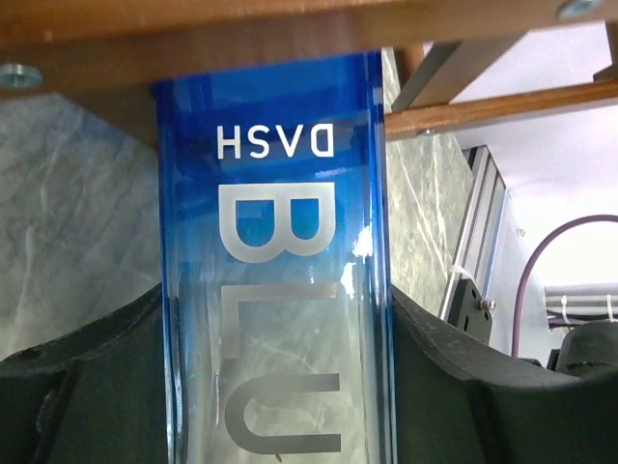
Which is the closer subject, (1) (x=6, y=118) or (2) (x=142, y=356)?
(2) (x=142, y=356)

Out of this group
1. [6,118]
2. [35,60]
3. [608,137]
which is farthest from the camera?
[608,137]

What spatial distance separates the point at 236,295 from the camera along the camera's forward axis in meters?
0.103

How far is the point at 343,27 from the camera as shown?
7.1 cm

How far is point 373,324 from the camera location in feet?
0.348

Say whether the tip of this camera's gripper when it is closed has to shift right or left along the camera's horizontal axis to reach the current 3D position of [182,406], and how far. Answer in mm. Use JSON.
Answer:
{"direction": "left", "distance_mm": 24}

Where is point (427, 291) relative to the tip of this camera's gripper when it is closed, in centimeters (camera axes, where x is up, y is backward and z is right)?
(-3.1, -19.7, 10.6)

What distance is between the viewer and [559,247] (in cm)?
57.1

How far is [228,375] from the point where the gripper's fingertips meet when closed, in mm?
51

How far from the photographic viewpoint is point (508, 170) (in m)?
0.519

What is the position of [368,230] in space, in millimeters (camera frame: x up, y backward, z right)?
(0, -107, 15)

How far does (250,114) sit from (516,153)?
0.476 m

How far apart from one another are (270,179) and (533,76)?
42.3 centimetres

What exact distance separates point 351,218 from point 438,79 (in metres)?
0.069

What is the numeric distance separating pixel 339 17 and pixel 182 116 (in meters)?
0.052

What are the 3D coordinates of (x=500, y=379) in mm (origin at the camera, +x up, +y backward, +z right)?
(-22, -62, 28)

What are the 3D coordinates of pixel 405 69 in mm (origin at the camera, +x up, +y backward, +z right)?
(66, -168, 39)

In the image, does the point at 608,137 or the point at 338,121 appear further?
the point at 608,137

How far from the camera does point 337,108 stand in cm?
10.6

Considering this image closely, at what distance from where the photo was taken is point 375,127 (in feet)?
0.354

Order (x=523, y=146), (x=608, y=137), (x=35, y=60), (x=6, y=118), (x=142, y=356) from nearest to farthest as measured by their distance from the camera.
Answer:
(x=35, y=60), (x=142, y=356), (x=6, y=118), (x=608, y=137), (x=523, y=146)

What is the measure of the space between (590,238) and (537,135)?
17.4 centimetres

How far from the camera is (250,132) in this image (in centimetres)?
10.4

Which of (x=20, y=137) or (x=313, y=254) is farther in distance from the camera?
(x=20, y=137)

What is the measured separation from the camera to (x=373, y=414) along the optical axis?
0.343 ft

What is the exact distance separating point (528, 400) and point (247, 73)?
92 mm

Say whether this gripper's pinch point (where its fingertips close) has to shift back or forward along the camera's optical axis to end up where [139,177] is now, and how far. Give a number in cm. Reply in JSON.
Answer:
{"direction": "forward", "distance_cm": 2.2}
